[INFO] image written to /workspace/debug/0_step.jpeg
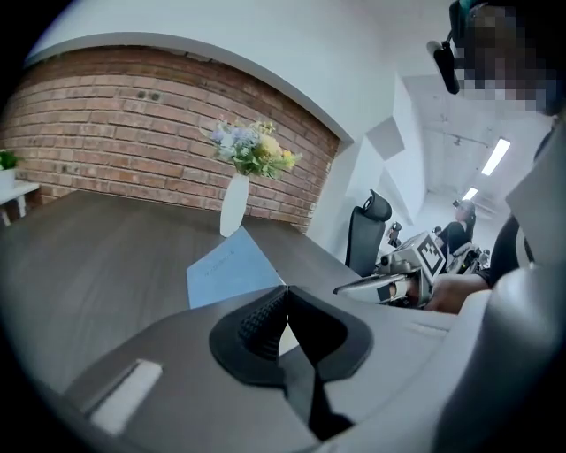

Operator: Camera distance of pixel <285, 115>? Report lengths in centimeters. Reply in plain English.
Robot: Maybe 59.1 cm.
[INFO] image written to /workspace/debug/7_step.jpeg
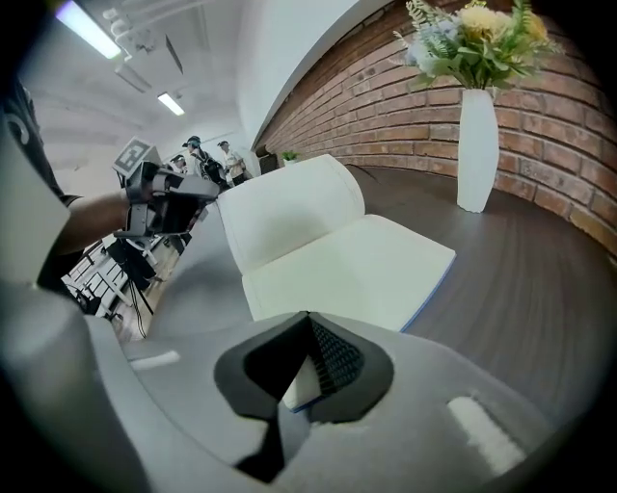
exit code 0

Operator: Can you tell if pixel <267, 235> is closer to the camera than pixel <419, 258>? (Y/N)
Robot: N
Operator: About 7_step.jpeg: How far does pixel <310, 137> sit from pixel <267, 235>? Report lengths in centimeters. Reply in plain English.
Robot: Roughly 117.4 cm in a straight line.
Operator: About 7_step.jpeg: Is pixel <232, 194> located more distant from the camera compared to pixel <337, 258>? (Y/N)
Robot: Y
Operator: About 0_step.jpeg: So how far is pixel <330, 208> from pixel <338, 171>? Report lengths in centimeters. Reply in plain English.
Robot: Around 26.7 cm, point to point.
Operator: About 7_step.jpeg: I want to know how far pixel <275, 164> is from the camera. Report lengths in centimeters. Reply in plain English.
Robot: Roughly 208.9 cm from the viewpoint.
